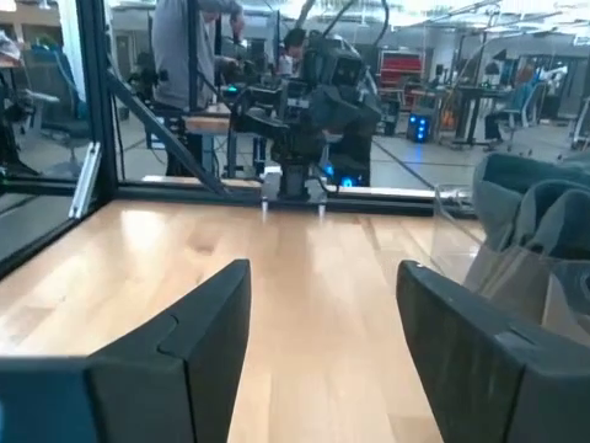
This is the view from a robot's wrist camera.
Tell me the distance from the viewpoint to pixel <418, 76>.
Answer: 4354 mm.
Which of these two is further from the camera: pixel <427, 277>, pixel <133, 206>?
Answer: Pixel <133, 206>.
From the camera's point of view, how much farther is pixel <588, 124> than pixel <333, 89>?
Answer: 3303 mm.
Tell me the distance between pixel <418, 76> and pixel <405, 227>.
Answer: 4128 mm.
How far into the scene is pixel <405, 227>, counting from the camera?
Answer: 712 mm.
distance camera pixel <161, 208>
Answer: 724 mm.
